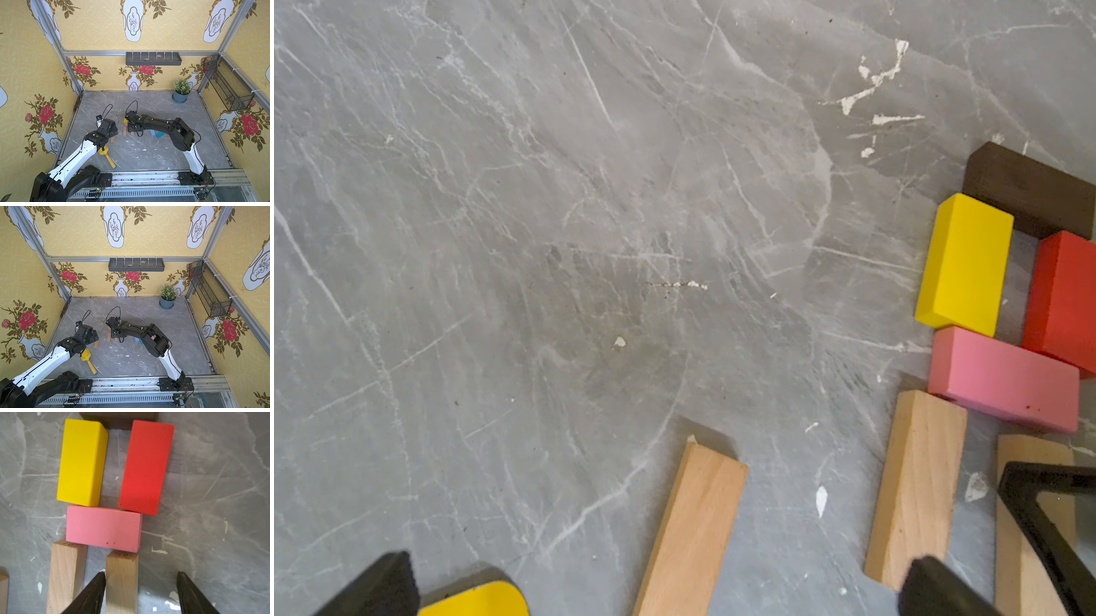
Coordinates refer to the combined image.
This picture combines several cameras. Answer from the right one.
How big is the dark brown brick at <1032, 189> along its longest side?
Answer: About 65 millimetres, I think.
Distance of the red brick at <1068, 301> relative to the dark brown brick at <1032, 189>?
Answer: Around 54 millimetres.
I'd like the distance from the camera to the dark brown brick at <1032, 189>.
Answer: The camera is 248 millimetres from the dark brown brick at <1032, 189>.
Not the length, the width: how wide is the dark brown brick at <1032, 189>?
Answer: Just about 34 millimetres.
